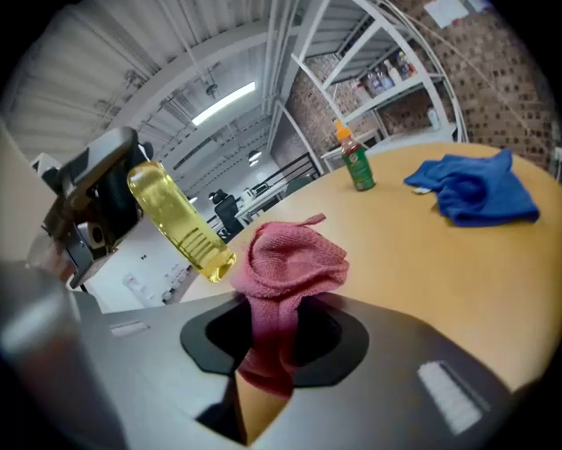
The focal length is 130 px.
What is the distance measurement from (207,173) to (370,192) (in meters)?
5.436

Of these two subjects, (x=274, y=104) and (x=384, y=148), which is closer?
(x=384, y=148)

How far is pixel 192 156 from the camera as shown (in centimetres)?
299.2

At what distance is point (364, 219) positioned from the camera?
0.211 meters

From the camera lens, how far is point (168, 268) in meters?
3.550

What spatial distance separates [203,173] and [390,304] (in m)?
5.588

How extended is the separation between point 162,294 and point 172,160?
365.5 centimetres

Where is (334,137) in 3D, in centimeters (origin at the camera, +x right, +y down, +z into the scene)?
(104.6, -169.1, 224.6)

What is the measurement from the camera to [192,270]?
4.027 meters

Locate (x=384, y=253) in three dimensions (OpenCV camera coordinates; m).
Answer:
(0.123, 0.035, 0.138)

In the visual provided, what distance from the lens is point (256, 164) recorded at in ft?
15.624

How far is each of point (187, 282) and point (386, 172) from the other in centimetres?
450.1

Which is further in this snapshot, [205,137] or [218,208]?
[205,137]

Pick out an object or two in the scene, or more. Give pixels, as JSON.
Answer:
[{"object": "yellow bottle", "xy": [177, 219]}, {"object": "pink cloth", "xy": [286, 263]}]

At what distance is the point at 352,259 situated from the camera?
0.532ft

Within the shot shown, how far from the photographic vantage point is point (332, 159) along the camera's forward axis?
6.552ft

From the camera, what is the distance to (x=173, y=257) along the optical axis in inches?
155.26

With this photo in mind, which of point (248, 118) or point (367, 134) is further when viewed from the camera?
point (248, 118)
